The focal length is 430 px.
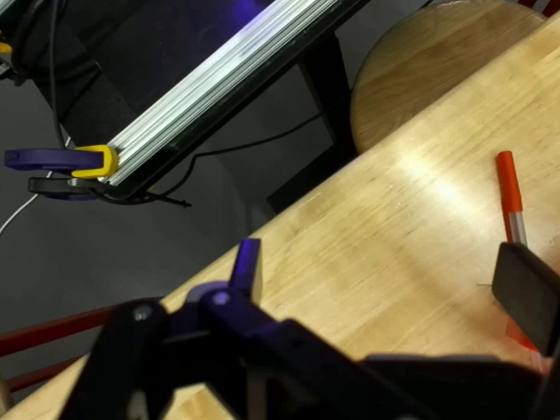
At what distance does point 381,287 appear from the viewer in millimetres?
308

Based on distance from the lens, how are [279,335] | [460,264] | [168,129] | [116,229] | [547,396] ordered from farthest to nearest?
[116,229] > [168,129] > [460,264] > [279,335] > [547,396]

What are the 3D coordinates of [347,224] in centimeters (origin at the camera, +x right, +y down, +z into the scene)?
(5.1, 1.1, 32.0)

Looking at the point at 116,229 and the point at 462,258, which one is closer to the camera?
the point at 462,258

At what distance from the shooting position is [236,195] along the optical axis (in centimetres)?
138.6

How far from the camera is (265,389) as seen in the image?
95mm

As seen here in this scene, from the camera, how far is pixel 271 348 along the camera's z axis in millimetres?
88

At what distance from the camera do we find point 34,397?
0.370m

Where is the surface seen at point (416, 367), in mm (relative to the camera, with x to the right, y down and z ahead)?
(29, 34, 91)

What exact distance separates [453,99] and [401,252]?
0.119 meters

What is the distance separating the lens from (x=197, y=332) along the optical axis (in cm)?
11.0

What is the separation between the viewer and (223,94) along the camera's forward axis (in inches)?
15.79

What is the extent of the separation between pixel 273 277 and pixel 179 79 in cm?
22.0

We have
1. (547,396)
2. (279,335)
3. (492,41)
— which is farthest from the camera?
(492,41)

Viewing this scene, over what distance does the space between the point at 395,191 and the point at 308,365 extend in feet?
0.811

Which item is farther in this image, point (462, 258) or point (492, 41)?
point (492, 41)

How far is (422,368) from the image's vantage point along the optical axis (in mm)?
90

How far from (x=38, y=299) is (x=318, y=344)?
1.716 metres

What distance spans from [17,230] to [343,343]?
5.341 feet

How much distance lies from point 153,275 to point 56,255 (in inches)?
15.32

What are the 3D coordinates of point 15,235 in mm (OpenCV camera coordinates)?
(-954, 92, 1601)

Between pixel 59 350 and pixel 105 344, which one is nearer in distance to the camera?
pixel 105 344

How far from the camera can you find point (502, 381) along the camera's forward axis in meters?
0.086
